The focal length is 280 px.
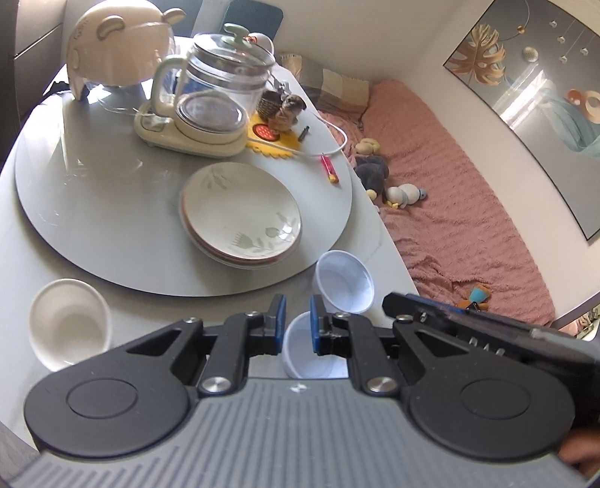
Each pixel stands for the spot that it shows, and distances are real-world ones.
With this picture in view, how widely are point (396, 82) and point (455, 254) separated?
1.379 meters

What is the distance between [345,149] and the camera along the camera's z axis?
1.581m

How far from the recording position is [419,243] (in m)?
1.405

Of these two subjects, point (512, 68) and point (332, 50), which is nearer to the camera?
point (512, 68)

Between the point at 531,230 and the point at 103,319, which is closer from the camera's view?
the point at 103,319

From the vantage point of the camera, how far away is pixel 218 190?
0.443m

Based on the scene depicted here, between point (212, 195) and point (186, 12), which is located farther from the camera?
point (186, 12)

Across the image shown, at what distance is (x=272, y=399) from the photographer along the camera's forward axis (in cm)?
5.5

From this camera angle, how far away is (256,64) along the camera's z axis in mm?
394

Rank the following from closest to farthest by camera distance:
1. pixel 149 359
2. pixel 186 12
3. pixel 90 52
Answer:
pixel 149 359 → pixel 90 52 → pixel 186 12

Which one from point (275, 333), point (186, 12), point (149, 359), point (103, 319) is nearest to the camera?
point (149, 359)

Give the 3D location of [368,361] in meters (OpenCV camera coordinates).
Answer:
(0.019, 0.034, 0.071)

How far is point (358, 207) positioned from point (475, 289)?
3.217 feet

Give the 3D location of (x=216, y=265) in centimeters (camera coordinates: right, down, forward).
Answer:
(-12.1, 4.1, 40.0)

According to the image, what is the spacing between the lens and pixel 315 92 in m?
1.664

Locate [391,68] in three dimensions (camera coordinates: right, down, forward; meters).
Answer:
(0.720, -1.308, 1.839)

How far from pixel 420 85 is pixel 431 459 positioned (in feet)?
7.603

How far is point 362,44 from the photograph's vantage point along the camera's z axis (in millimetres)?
1632

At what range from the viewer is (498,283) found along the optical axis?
1.162m

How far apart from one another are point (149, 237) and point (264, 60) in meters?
0.346

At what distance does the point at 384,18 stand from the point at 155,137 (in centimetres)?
189.4

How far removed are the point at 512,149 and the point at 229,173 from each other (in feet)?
5.425

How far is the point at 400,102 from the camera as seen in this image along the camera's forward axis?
1.759 metres
